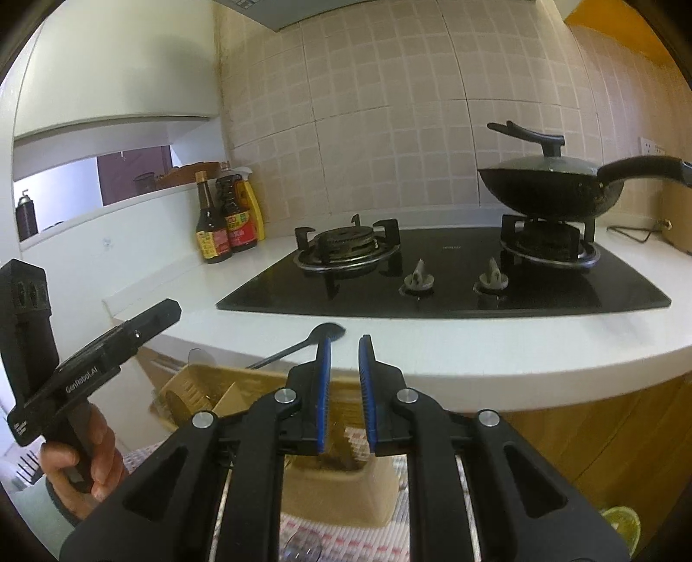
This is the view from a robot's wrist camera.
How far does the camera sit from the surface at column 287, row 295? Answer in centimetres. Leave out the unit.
40.6
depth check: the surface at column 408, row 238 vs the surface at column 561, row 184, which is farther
surface at column 408, row 238
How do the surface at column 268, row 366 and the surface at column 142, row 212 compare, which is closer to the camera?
surface at column 268, row 366
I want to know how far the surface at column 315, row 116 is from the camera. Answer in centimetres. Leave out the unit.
70.5
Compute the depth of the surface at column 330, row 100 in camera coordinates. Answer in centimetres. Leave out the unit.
67.0
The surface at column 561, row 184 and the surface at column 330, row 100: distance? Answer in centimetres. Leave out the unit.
67.3
